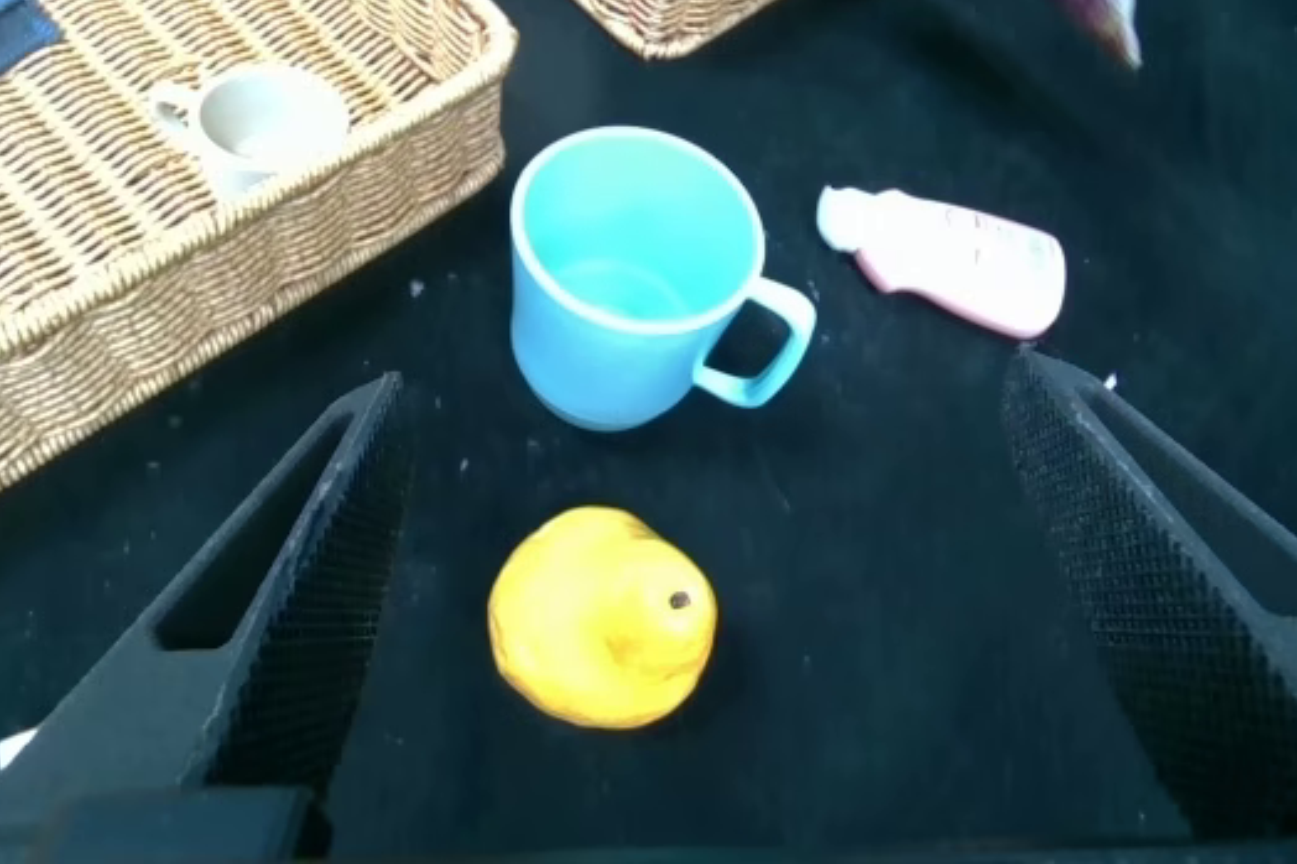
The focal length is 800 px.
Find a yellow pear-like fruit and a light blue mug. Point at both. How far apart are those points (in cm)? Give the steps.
Yellow pear-like fruit: pixel (600, 602), depth: about 22.7 cm
Light blue mug: pixel (634, 216), depth: about 29.6 cm
Difference across the image: about 12.7 cm
Depth difference = 29.6 - 22.7 = 6.9 cm
Total distance = sqrt(difference across the image^2 + depth difference^2) = sqrt(12.7^2 + 6.9^2) = 14.5 cm
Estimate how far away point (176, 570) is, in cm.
27.0
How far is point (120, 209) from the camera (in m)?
0.312
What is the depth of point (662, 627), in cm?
21.6
